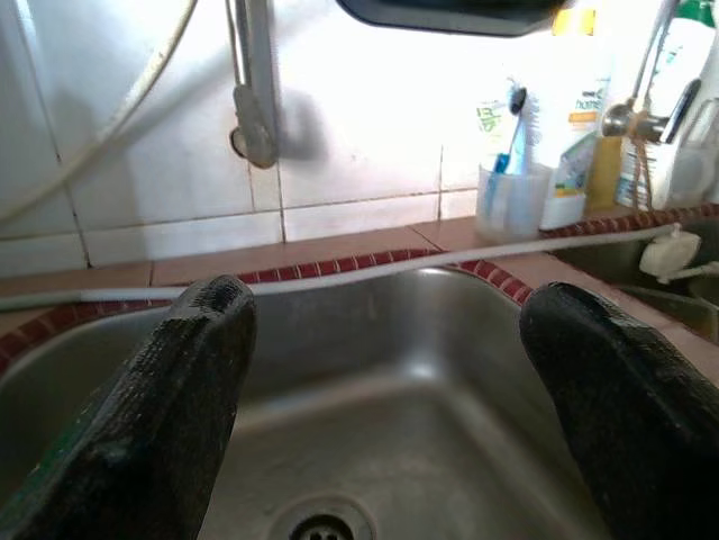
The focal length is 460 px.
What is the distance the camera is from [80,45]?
363 mm

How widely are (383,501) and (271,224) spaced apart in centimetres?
28.8

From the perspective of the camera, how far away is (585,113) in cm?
47.7

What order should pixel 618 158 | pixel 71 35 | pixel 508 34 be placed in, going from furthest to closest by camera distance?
pixel 618 158, pixel 508 34, pixel 71 35

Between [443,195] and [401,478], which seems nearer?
[401,478]

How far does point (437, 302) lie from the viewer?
0.457m

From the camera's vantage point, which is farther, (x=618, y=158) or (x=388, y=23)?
(x=618, y=158)

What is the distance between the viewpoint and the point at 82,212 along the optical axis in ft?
1.339

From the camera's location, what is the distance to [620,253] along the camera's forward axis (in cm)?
56.3

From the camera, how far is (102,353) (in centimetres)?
36.2

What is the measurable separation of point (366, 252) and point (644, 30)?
1.464 ft

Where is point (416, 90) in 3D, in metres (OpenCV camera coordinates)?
(0.058, -0.192, 0.483)

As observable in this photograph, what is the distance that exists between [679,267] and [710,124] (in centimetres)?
20.5

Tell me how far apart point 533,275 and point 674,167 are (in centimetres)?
31.8

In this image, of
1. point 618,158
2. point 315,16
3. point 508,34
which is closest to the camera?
point 315,16

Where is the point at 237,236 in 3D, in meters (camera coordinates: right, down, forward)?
(-0.130, -0.034, 0.469)

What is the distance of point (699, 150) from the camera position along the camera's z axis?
574 mm

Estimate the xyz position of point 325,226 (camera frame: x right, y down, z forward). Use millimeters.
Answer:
(-41, -47, 502)

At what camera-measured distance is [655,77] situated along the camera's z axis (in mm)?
545

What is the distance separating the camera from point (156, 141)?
40.8 cm

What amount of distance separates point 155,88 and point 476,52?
331 millimetres

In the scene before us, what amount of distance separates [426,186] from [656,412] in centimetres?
48.5

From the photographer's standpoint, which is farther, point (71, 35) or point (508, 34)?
point (508, 34)
